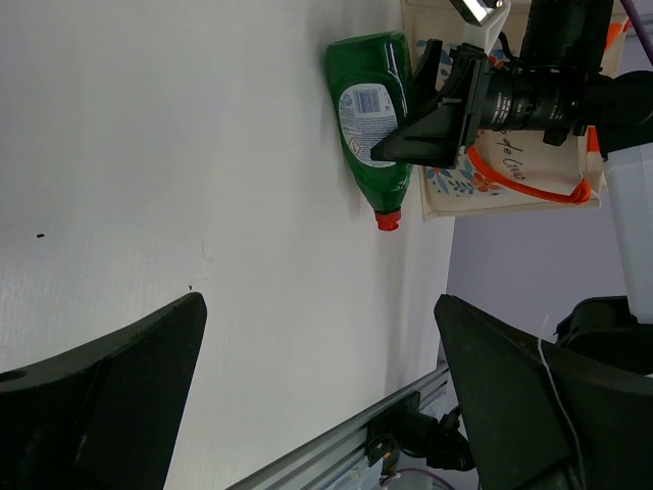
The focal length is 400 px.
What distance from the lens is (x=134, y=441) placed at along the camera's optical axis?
0.303 ft

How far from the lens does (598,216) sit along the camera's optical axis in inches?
30.59

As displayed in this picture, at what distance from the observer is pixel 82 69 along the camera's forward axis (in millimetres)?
217

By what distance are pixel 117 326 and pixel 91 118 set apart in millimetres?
125

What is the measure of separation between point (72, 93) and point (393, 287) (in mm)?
483

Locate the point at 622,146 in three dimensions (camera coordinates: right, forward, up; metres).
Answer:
(0.268, 0.357, 0.093)

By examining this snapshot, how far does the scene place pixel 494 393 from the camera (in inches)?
3.89

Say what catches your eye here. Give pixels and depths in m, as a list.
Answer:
- bottle (372,112): 0.381 m

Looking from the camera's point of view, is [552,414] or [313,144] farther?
[313,144]

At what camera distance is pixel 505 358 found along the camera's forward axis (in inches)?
3.64

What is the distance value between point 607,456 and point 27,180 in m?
0.25

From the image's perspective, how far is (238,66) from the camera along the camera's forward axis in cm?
30.8

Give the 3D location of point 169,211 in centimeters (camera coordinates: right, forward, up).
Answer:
(-10.9, 27.2, 2.5)

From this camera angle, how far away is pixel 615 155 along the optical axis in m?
0.36

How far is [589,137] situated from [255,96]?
385mm

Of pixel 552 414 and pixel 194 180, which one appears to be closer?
pixel 552 414

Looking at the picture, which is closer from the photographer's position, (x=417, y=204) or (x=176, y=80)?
(x=176, y=80)

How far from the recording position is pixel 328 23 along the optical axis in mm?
398
